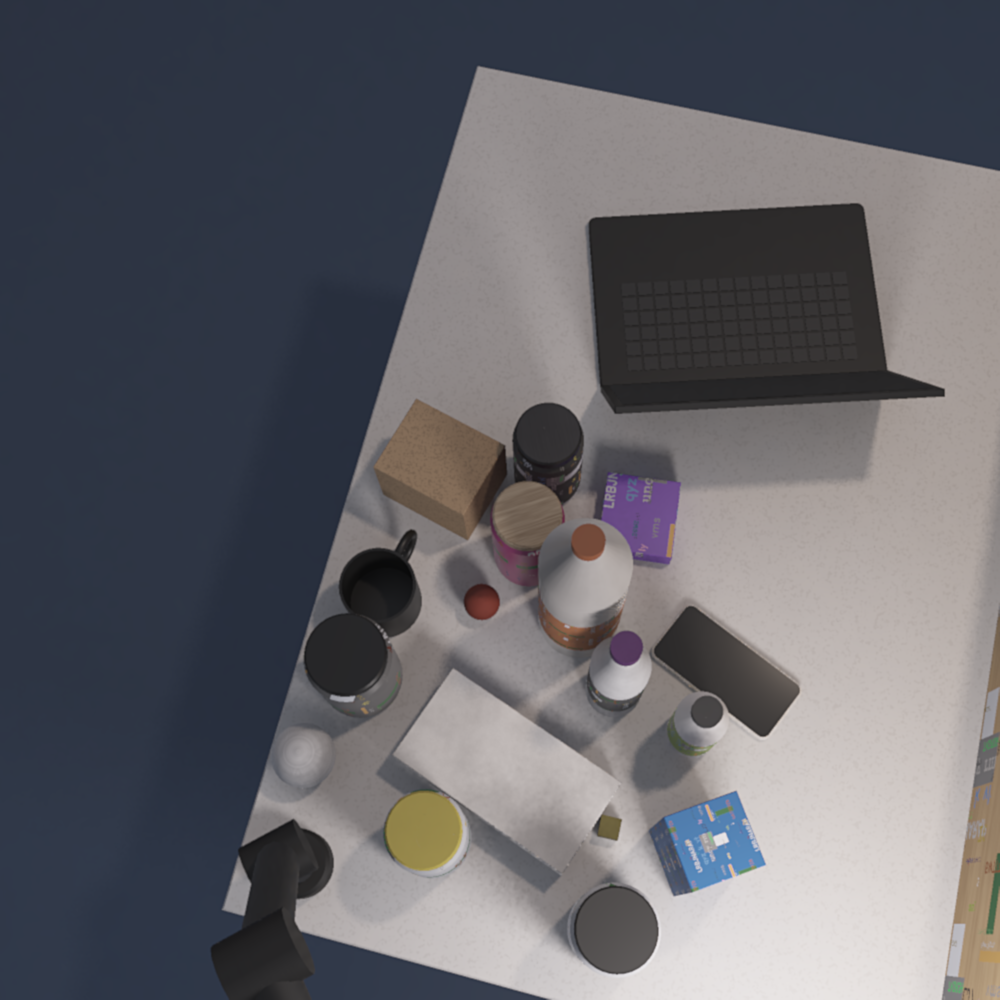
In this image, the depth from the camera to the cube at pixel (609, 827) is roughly 4.5 feet.
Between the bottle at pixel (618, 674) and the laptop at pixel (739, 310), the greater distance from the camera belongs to the laptop.
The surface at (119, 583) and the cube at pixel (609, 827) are 4.1 feet apart.
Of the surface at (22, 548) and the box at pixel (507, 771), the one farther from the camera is the surface at (22, 548).
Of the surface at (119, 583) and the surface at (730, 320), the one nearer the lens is the surface at (730, 320).
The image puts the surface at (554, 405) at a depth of 4.5 feet.
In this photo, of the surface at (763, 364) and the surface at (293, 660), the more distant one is the surface at (293, 660).
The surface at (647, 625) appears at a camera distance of 4.8 feet.
